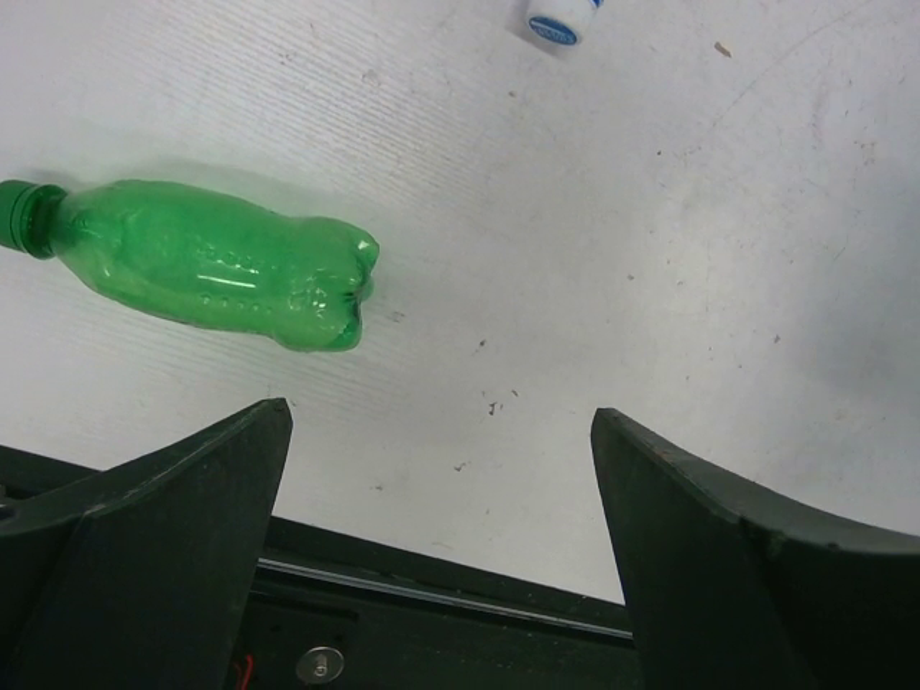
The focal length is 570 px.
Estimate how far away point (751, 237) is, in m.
0.348
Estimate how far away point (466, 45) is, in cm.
27.6
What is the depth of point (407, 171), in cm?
28.8
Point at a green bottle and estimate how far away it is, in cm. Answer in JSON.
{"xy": [216, 266], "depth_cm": 22.3}
